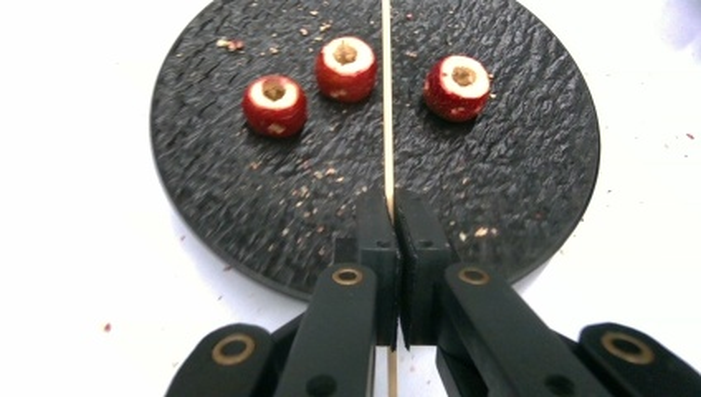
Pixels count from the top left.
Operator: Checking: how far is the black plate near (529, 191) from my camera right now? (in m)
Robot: 0.158 metres
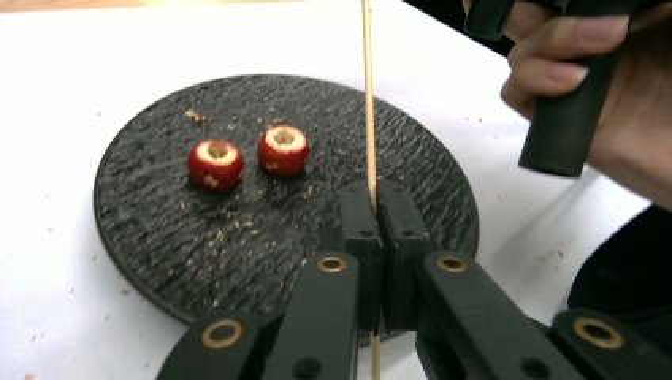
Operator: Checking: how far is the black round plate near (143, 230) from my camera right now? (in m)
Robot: 0.155 metres
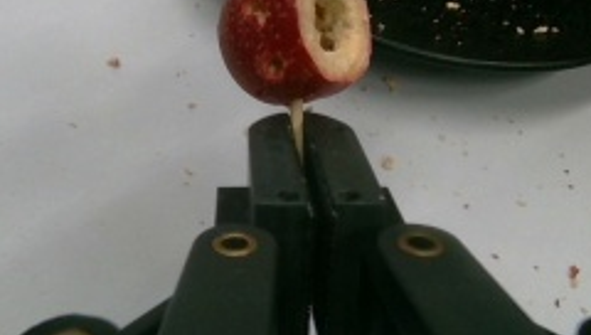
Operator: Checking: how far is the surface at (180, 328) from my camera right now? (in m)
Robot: 0.057 metres
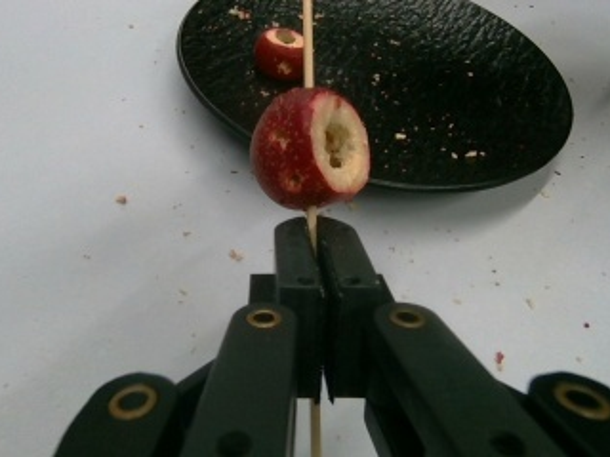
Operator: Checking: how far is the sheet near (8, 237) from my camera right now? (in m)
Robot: 0.148 metres
